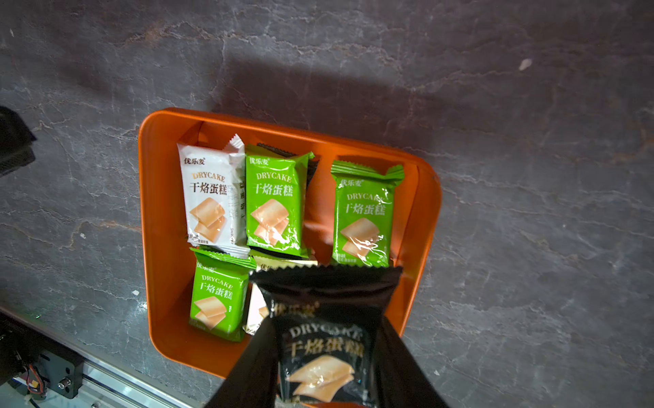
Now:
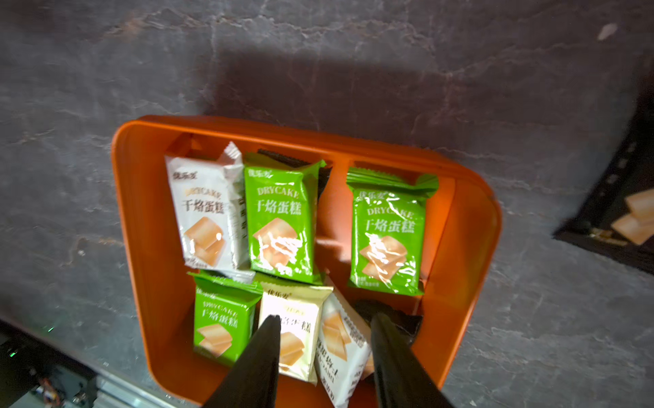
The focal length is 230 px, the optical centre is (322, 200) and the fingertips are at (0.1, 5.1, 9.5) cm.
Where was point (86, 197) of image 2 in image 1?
[94, 182]
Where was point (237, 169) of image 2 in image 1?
[240, 157]
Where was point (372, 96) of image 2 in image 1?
[353, 103]
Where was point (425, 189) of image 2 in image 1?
[393, 178]
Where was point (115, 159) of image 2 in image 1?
[140, 143]
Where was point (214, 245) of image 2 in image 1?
[215, 223]
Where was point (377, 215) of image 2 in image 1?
[355, 200]
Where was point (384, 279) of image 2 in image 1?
[361, 256]
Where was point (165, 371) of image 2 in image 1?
[163, 340]
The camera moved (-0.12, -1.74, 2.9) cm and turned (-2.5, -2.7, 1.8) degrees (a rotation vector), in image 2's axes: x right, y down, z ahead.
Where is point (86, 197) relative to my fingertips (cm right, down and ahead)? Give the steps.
Same point in image 1: (94, 182)
Lens distortion: small
With the camera's turn undone = (94, 182) rotated by (2.5, 2.7, -1.8) degrees = (113, 180)
Shift in x = 113 − 86 = 27 px
Pixels from centre = 113 − 322 = -209 px
Depth = (focal length × move right − pixels from centre × move ahead) / shift = (230 × (-0.12) − (-209) × 2.9) / 27 = (-27.6 − (-606.1)) / 27 = 578.5 / 27 = 21.4 cm
Right of the camera = (x − centre x) × depth / focal length = (86 − 322) × 21.4 / 230 = -22.0 cm
Down from the camera = (y − centre y) × depth / focal length = (197 − 200) × 21.4 / 230 = -0.3 cm
From the fingertips = (right, down, depth) − fingertips = (-22.0, -0.3, 21.4) − (0.1, 5.1, 9.5) = (-22.1, -5.4, 11.9) cm
Between the fingers? no
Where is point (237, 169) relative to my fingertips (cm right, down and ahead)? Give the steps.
Same point in image 1: (240, 157)
Lens distortion: small
With the camera's turn undone = (240, 157) rotated by (2.5, 2.7, -1.8) degrees = (250, 150)
Shift in y = 150 − 169 = -19 px
Pixels from centre = 150 − 200 = -50 px
Depth = (focal length × move down − pixels from centre × move ahead) / shift = (230 × (-1.74) − (-50) × 2.9) / (-19) = (-400.2 − (-145)) / (-19) = -255.2 / (-19) = 13.4 cm
Right of the camera = (x − centre x) × depth / focal length = (237 − 322) × 13.4 / 230 = -5.0 cm
Down from the camera = (y − centre y) × depth / focal length = (169 − 200) × 13.4 / 230 = -1.8 cm
From the fingertips = (right, down, depth) − fingertips = (-5.0, -1.8, 13.4) − (0.1, 5.1, 9.5) = (-5.1, -6.9, 3.9) cm
Between the fingers? no
